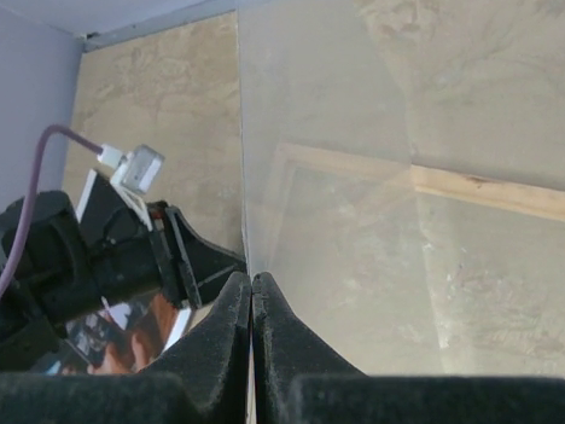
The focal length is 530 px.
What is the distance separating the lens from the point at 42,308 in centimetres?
42.5

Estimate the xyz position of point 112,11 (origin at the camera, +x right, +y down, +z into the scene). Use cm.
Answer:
(-25.2, -29.6, 77.1)

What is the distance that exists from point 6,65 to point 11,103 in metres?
0.057

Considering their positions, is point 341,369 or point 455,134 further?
point 455,134

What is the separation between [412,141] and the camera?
482 mm

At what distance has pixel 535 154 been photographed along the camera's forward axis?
0.419 meters

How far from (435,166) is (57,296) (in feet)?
1.132

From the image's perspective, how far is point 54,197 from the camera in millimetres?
429

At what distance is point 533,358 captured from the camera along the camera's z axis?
397mm

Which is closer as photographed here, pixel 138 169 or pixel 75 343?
pixel 138 169

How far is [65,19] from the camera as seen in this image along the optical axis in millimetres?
827

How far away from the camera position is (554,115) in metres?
0.414

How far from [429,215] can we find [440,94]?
0.108 meters

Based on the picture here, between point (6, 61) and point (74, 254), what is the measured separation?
20.60 inches

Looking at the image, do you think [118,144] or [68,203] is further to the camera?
[118,144]

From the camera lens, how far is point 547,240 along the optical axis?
1.324 ft

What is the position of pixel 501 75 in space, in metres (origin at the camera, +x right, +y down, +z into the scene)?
(0.180, -0.112, 0.443)
